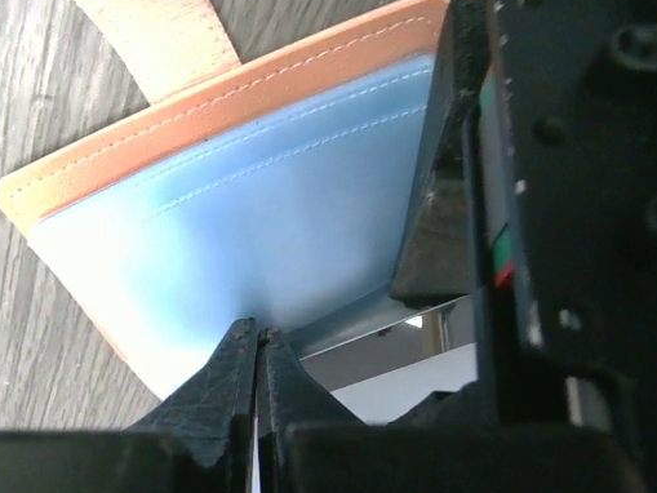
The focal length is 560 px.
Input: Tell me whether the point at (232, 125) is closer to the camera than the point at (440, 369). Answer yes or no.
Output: Yes.
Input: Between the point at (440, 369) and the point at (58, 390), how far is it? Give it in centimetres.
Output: 11.2 cm.
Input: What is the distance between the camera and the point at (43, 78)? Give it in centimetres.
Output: 11.2 cm.
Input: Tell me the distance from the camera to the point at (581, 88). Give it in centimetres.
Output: 6.5 cm.
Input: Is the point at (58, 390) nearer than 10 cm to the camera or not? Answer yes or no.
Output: No.
